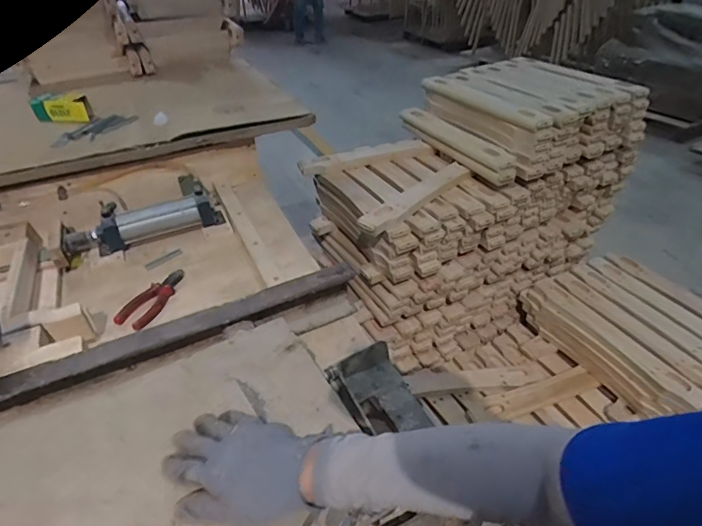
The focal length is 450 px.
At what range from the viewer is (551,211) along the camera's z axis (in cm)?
133.2

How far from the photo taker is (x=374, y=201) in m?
1.211

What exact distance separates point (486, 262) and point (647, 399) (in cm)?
51.4

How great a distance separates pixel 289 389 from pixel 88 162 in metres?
0.797

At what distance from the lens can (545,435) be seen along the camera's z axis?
1.149 feet

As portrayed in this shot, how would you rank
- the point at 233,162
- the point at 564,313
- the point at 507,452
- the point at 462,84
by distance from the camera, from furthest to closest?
the point at 462,84 > the point at 564,313 > the point at 233,162 > the point at 507,452

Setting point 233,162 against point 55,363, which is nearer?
point 55,363

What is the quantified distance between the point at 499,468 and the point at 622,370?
1.007m

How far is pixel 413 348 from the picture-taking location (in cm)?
133.8

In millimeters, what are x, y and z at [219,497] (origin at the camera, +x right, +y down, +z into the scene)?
(-114, 204, 392)

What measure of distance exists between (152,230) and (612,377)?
1.194m

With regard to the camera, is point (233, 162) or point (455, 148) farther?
point (455, 148)

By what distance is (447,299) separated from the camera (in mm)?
1299

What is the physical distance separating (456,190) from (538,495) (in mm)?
978

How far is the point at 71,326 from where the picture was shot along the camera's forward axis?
723 millimetres

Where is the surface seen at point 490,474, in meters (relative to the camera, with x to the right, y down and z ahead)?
(0.104, 0.159, 0.339)

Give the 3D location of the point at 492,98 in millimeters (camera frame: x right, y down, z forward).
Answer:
(406, -474, 1299)

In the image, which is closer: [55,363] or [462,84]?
[55,363]

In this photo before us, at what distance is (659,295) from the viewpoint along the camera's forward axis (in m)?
1.272

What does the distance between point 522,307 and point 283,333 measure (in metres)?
1.051

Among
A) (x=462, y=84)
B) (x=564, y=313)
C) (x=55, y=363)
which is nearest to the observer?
(x=55, y=363)

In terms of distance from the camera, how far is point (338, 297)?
78.6 cm

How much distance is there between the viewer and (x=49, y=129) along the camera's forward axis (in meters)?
1.082
